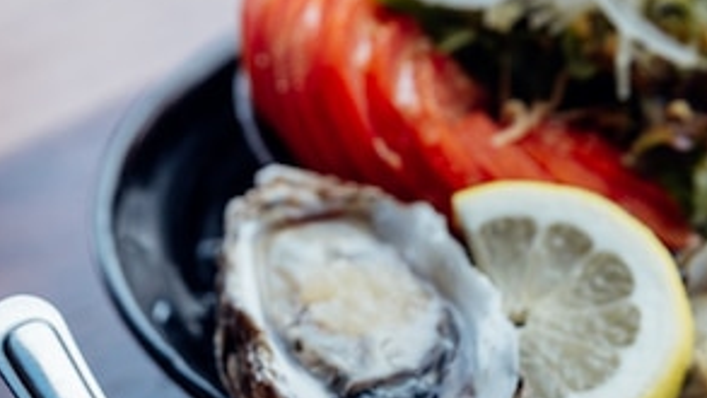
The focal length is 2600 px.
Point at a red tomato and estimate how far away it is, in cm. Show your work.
Position in the image: (401, 97)
Edge pixels: (242, 10), (681, 242)
Size in pixels = sqrt((681 - 242)**2 + (242 - 10)**2) = 497 px
True size ~ 11.5 cm
Distance = focal length * true size / size in pixels = 2600 * 11.5 / 497 = 60.2 cm
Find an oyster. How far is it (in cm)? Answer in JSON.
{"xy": [363, 331], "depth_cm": 52.9}
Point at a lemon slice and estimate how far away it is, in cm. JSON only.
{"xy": [582, 314], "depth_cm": 53.3}
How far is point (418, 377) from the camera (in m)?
0.52
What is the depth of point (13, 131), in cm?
73.3
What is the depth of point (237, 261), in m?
0.54
